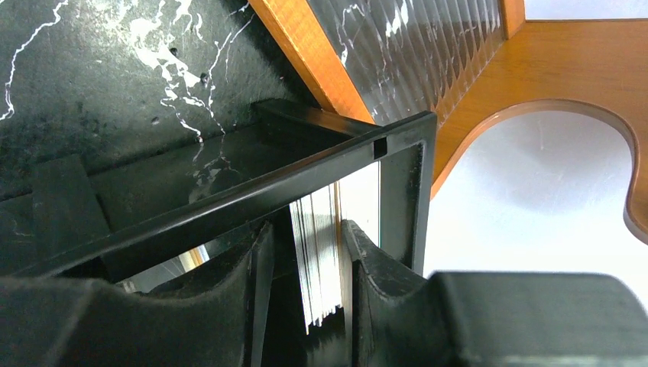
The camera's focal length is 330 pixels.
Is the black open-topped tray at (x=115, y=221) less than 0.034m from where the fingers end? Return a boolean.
false
